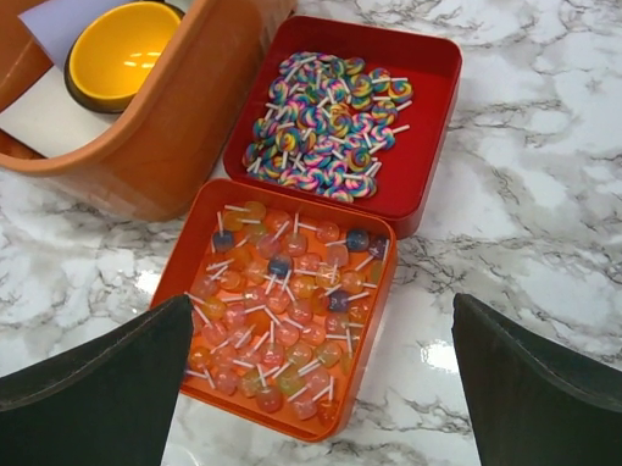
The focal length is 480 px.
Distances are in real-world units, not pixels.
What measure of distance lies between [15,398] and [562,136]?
1.579ft

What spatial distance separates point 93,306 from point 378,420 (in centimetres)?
30.1

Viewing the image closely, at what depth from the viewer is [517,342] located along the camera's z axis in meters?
0.10

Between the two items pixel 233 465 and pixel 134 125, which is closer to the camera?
pixel 134 125

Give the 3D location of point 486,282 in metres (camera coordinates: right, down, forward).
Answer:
(0.155, 0.044, 0.415)

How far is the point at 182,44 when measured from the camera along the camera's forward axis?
357 mm

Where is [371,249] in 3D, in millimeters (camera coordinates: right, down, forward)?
(56, 15, 438)

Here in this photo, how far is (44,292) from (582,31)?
0.62 metres

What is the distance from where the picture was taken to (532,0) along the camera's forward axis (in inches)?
19.74

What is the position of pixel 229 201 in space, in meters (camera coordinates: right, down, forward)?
(-0.079, -0.030, 0.477)

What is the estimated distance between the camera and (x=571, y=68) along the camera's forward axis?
46.5 centimetres

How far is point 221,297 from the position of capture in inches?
18.05

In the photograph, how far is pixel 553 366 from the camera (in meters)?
0.09

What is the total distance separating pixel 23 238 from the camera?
0.53 m

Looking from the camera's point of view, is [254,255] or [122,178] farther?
[254,255]

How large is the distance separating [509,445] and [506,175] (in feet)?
1.27

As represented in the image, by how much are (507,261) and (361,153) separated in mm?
169

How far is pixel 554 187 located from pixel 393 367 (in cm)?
22.2

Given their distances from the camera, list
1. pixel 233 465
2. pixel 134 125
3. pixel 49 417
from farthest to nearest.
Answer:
pixel 233 465
pixel 134 125
pixel 49 417

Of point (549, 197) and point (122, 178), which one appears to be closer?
point (122, 178)

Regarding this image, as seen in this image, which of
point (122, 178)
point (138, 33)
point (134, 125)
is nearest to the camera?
point (134, 125)

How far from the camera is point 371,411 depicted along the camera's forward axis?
0.40 m

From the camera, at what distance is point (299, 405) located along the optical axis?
407mm
